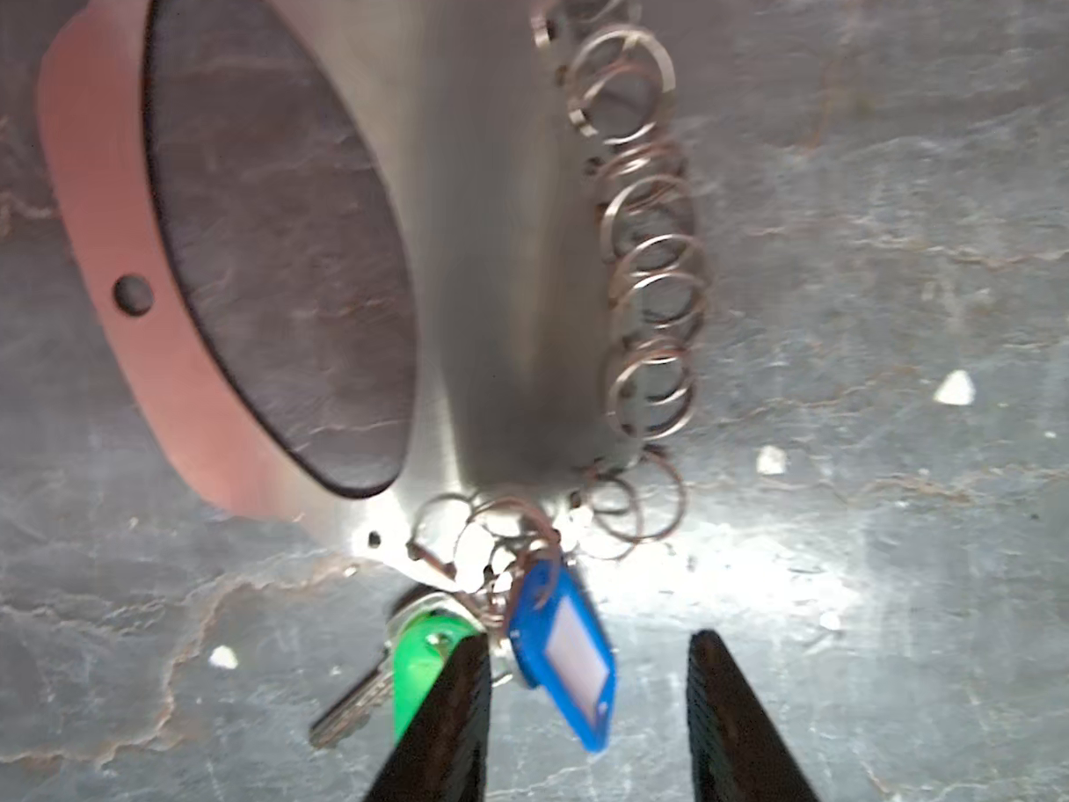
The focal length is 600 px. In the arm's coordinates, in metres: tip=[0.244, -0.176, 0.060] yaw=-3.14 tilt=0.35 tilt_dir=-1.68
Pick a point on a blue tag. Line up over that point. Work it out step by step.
Blue tag: at (562, 649)
Where the gripper would land: (573, 523)
Error right in the picture ≈ -0.003 m
Error up in the picture ≈ -0.021 m
Picture right, in the arm's axes = (cos(yaw), sin(yaw)) = (cos(-3.14), sin(-3.14)) = (-1.000, -0.002)
Picture up, in the arm's axes = (-sin(yaw), cos(yaw)) = (0.002, -1.000)
Move = error right · picture right + error up · picture up = -0.003 · (-1.000, -0.002) + (-0.021) · (0.002, -1.000) = (0.003, 0.021) m
New position = tip + move = (0.244, -0.176) + (0.003, 0.021) = (0.247, -0.155) m
Length of the move = √(0.003² + 0.021²) = 0.021 m
Lined up to begin with (within 0.02 m)? 0.021 ≥ 0.02, so no
